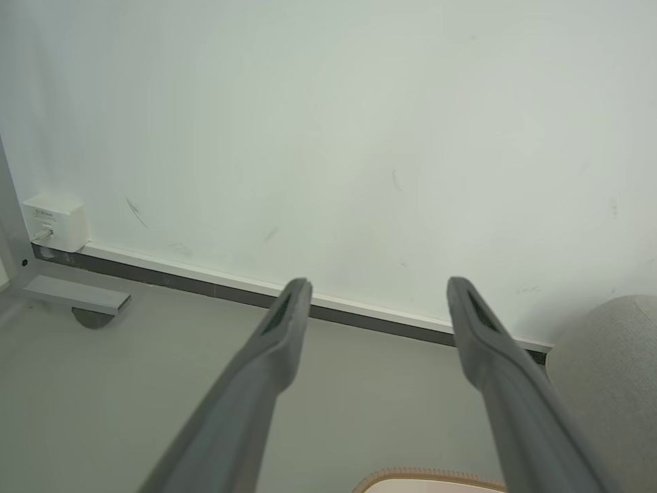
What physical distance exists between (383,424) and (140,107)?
709 mm

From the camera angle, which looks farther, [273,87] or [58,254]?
[58,254]

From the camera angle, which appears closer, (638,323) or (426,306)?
(638,323)

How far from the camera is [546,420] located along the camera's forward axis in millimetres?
58

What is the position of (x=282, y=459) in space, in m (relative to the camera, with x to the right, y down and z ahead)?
(-0.073, 0.338, 0.522)

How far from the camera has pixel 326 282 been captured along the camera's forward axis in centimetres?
75.4

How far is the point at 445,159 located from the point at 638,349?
1.474ft

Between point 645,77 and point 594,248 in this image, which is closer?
point 645,77

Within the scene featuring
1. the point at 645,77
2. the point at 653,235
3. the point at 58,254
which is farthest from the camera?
the point at 58,254

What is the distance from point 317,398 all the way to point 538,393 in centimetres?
62.4

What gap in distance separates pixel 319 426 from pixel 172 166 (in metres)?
0.544

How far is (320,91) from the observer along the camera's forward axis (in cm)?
56.3

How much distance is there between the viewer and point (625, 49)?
18.37 inches

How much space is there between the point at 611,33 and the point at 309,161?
1.722 feet

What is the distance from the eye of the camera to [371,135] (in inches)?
23.09

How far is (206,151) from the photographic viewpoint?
2.088ft

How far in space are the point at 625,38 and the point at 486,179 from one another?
29.3cm

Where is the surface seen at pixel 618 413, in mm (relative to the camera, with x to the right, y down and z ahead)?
(457, 265, 453)

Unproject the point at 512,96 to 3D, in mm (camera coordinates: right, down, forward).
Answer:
(303, -249, 524)

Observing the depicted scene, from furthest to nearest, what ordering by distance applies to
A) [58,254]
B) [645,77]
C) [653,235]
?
1. [58,254]
2. [653,235]
3. [645,77]

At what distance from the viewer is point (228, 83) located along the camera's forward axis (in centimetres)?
57.5

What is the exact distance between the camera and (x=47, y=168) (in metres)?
0.689

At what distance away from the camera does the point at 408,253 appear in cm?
69.3
